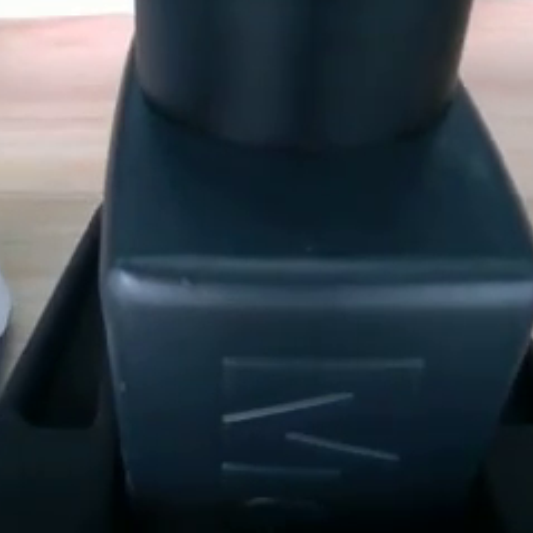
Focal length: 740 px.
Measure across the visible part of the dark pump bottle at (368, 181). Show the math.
Physical size ≈ 3.5 cm
Edge pixels: (108, 181), (509, 181)
Size in pixels = 509 - 108 = 401 px
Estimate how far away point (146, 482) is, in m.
0.071
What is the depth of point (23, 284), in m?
0.301
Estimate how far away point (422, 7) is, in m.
0.060
